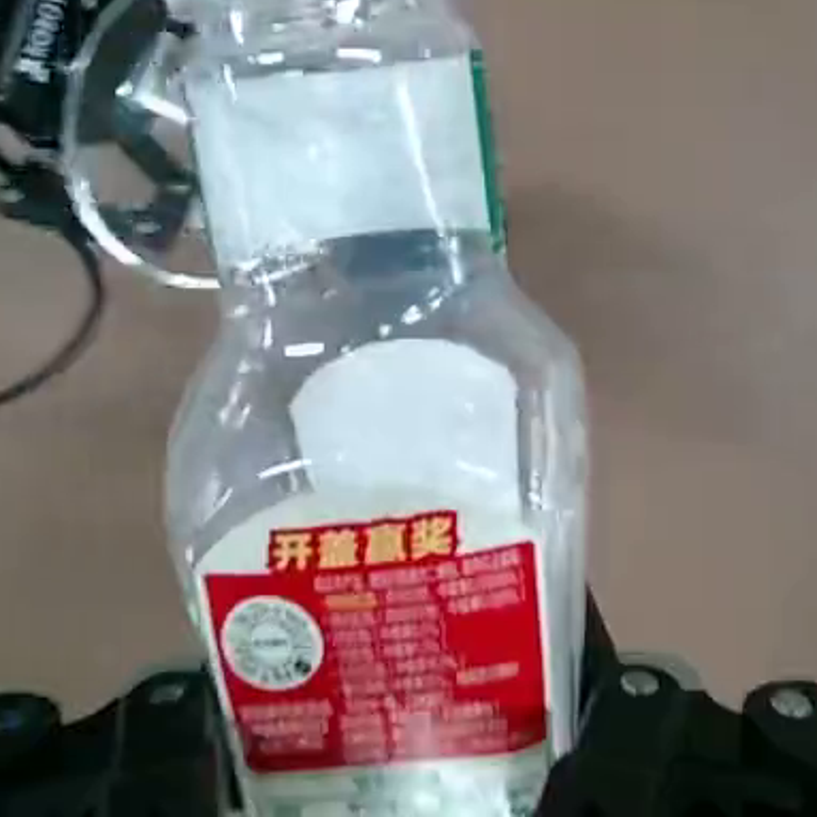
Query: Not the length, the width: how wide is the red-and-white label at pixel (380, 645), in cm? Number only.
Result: 4.0
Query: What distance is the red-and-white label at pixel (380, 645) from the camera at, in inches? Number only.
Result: 4.0
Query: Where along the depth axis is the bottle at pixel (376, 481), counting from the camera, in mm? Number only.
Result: 99
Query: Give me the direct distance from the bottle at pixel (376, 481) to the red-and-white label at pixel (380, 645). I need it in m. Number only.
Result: 0.021
